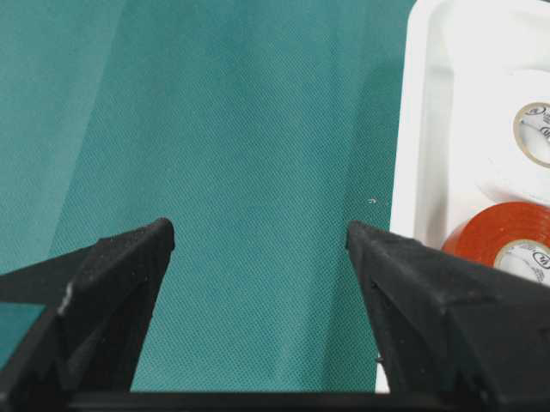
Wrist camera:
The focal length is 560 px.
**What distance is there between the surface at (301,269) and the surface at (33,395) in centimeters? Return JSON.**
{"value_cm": 19.1}

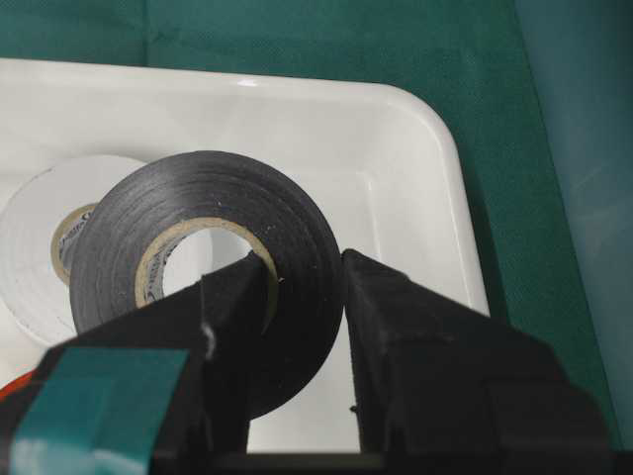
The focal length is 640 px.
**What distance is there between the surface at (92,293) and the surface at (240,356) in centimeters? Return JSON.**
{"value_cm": 4.8}

